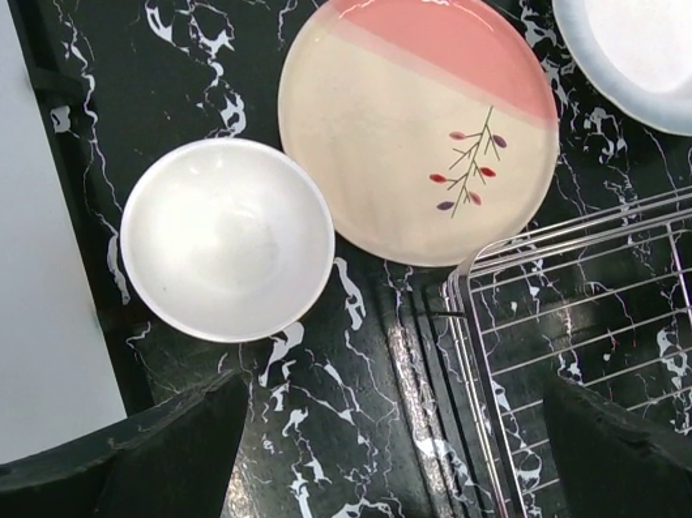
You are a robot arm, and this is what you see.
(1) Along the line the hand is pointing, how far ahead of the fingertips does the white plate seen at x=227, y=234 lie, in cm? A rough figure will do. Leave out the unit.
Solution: 17
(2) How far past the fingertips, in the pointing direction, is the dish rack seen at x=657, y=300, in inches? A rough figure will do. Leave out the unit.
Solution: 8
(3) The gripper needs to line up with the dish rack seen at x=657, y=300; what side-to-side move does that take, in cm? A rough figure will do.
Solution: right 21
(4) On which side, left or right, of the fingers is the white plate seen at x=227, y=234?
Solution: left
